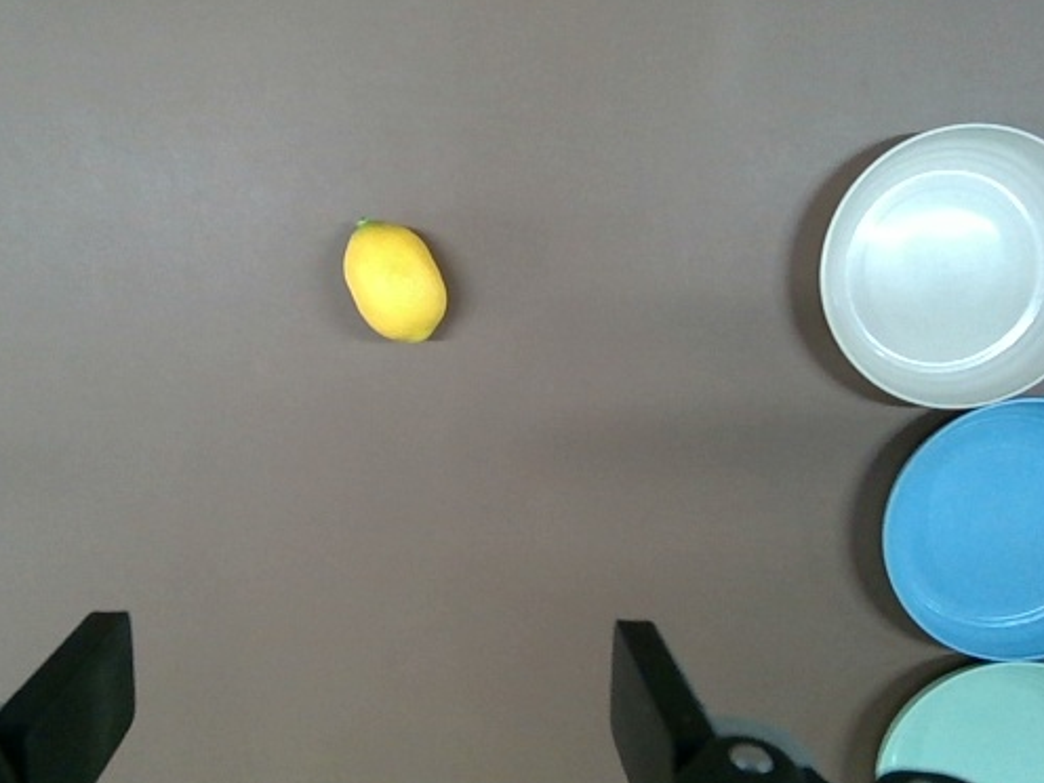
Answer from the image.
To push the blue plate at <988, 531> off the farther of the photo's left and right edges, which side of it do I poke, left or right? right
Is the claim 'the blue plate at <988, 531> is not on the left side of the photo' correct? yes
